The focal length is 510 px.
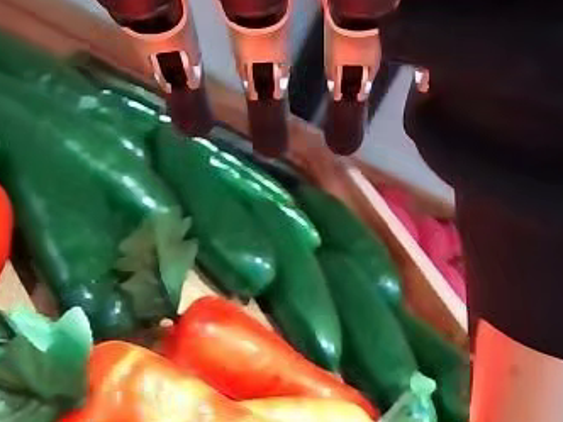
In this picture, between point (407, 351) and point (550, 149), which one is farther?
point (407, 351)

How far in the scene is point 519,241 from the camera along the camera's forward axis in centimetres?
6.4

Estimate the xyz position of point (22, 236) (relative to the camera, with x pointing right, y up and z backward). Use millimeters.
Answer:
(-141, -15, -295)

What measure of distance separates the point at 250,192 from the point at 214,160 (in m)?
0.044

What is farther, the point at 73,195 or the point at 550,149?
the point at 73,195

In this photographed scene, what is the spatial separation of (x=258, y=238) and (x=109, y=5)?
0.257 m

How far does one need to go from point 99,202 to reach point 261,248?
0.351ft

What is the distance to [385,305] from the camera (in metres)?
0.368

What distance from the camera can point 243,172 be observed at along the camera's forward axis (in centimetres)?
45.4

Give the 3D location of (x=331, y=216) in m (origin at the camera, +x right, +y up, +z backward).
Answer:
(0.047, -0.005, -0.478)

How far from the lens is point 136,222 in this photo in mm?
336

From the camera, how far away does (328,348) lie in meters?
0.318

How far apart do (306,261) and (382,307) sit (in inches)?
2.56

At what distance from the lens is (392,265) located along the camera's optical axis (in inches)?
16.87

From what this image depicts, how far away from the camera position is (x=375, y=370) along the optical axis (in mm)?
312

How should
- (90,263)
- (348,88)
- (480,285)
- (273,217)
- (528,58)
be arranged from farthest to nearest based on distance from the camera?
(273,217) → (90,263) → (348,88) → (480,285) → (528,58)

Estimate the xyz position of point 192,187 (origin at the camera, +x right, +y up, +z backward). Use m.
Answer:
(-0.064, 0.016, -0.386)

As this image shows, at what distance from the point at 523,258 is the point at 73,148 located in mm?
328

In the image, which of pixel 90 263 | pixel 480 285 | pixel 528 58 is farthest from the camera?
pixel 90 263

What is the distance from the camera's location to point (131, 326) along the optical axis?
266mm

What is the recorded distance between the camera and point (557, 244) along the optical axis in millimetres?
61

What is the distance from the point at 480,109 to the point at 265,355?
0.213m

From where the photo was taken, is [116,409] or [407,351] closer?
[116,409]
